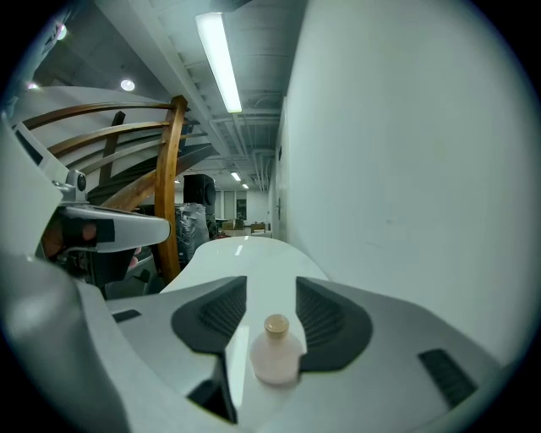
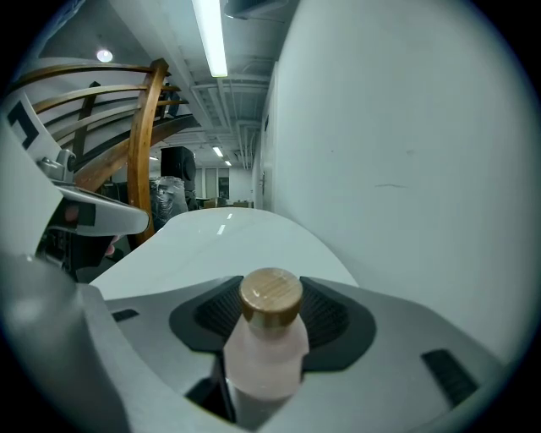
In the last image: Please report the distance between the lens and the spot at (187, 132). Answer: 2.4 m
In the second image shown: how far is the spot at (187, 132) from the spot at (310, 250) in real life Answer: 3.7 m
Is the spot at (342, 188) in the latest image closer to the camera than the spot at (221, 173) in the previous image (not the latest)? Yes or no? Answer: yes
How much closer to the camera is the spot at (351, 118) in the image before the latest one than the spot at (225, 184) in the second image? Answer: 4.0 m
